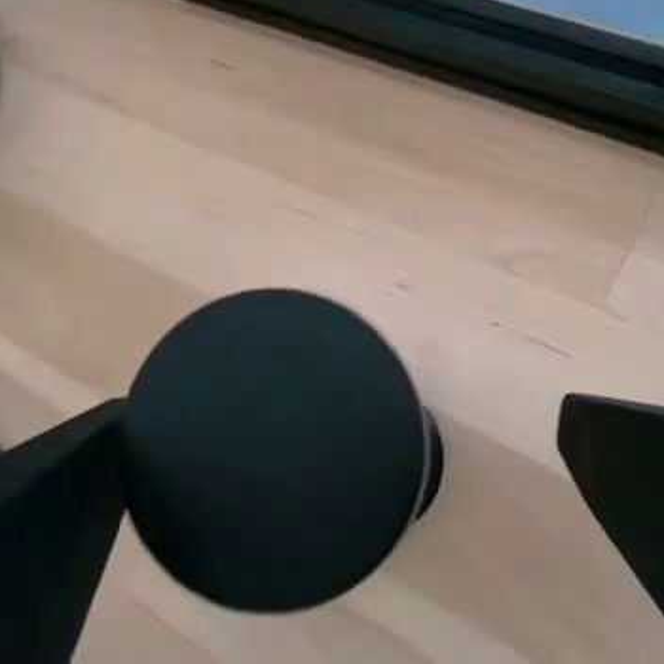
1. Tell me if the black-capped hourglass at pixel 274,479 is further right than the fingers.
nope
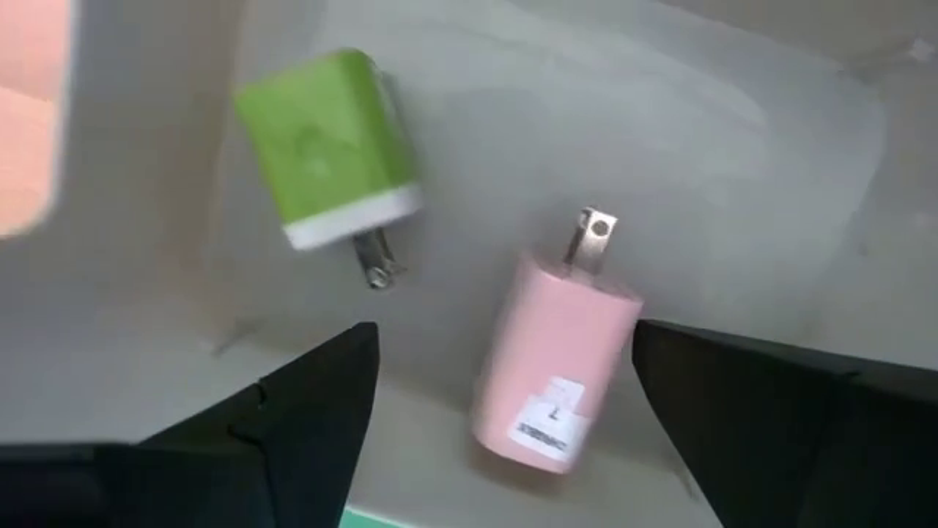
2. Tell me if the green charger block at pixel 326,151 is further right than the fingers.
nope
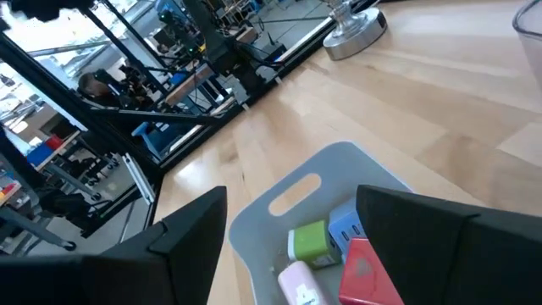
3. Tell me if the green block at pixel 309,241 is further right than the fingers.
yep
